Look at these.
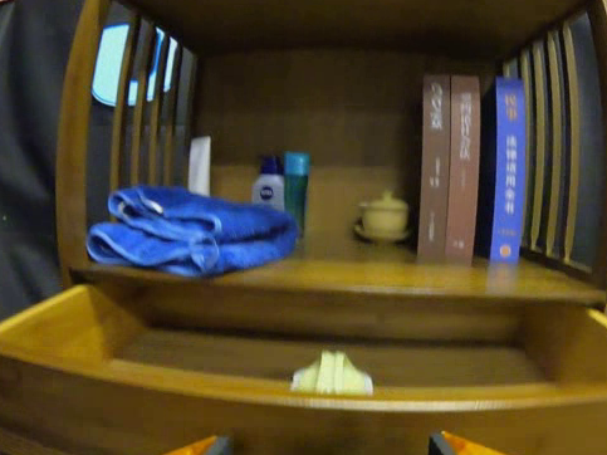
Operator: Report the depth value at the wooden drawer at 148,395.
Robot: 6.2 in
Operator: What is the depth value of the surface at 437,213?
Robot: 19.6 in
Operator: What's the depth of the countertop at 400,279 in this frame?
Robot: 14.2 in
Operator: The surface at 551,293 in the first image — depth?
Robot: 12.4 in
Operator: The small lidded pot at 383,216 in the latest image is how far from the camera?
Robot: 22.5 in
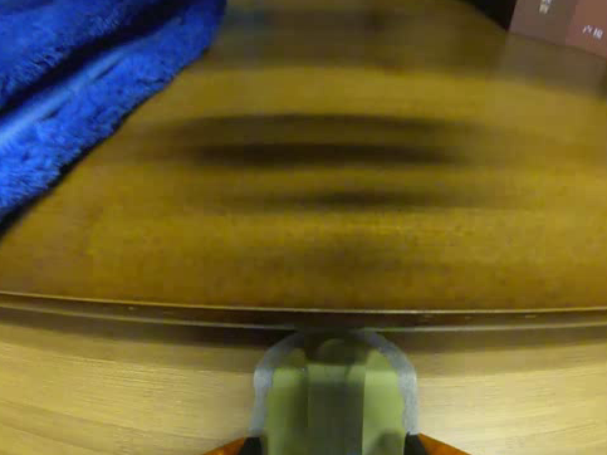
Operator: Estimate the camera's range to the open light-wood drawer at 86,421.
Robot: 6.3 in
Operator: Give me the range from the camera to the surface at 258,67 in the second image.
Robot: 6.2 in
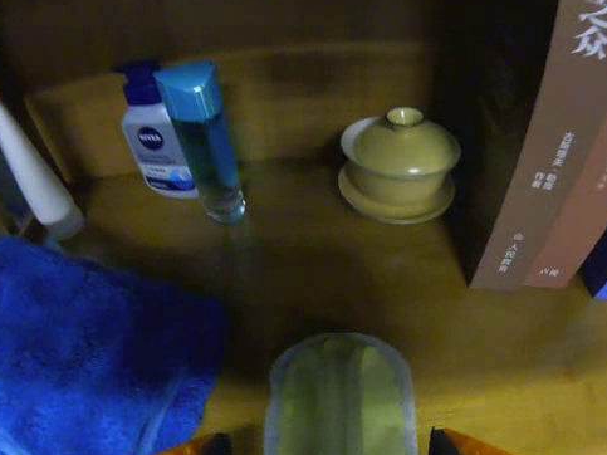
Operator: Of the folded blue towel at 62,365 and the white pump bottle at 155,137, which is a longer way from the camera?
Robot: The white pump bottle
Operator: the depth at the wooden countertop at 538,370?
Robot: 7.8 in
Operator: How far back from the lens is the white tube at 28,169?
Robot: 10.1 in
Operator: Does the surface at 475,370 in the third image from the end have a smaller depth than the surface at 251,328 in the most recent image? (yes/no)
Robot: No
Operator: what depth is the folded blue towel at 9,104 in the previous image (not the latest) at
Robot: 3.9 in
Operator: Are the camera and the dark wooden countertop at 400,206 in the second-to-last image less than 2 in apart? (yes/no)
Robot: No
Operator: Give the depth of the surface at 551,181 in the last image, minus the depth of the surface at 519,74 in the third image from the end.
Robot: -14.0 in
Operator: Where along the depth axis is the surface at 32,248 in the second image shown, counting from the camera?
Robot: 3.9 in
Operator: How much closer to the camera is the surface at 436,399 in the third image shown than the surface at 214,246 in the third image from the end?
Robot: 5.9 in
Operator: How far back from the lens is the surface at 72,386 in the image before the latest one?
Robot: 6.7 in
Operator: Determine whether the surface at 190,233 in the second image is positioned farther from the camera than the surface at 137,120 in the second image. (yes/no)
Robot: No
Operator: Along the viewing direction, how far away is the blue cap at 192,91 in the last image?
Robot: 8.6 in
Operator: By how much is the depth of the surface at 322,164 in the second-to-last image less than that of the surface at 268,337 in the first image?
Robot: 13.6 in
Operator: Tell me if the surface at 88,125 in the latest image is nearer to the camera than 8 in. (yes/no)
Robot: No
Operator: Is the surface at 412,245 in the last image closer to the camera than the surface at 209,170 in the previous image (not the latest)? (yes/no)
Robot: No
